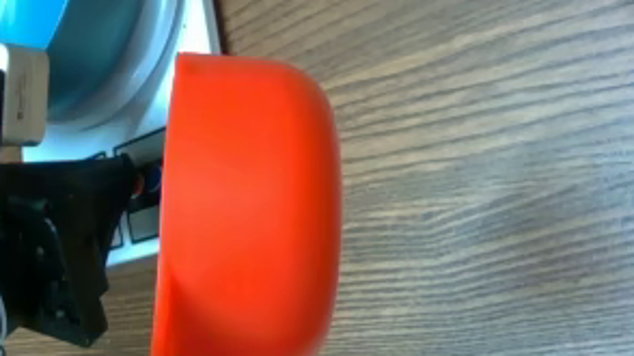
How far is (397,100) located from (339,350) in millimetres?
116

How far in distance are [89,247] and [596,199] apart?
0.198 metres

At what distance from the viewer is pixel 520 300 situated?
29.6cm

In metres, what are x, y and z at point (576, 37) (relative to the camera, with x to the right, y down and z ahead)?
(0.099, -0.055, 0.299)

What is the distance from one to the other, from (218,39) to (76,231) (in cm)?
15.3

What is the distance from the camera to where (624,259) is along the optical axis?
0.925 ft

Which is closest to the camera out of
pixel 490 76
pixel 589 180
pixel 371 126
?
pixel 589 180

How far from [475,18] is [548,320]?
0.128 m

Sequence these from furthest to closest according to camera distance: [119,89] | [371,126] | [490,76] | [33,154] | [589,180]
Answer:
[33,154]
[119,89]
[371,126]
[490,76]
[589,180]

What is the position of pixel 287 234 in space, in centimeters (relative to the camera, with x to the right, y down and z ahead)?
(-0.4, 0.7, 9.5)

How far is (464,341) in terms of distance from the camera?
30.4 centimetres

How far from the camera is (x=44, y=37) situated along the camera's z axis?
39.7 cm

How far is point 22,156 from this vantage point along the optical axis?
0.418 m

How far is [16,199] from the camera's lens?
27.4cm

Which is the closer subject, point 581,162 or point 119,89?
point 581,162

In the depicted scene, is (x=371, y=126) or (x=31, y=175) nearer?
(x=31, y=175)

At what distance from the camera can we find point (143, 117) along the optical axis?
37.2 cm

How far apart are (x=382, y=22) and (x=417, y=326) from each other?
139 mm

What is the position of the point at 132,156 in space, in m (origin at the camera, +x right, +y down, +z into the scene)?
(-0.101, -0.012, 0.375)

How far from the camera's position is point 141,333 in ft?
1.256

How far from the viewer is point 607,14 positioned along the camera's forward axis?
295 millimetres

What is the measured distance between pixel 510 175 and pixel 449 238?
0.115ft

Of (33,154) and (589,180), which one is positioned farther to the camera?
(33,154)
